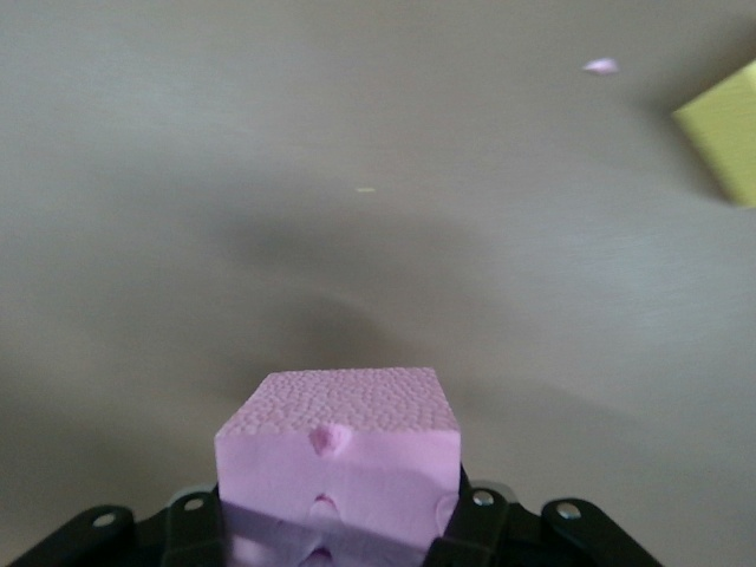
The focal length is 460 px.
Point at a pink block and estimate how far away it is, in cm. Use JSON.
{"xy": [337, 461], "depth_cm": 11.1}
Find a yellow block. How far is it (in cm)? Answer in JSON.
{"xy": [717, 118], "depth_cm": 20.3}
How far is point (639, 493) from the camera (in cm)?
24.8
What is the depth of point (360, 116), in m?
0.25
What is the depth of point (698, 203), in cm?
23.0
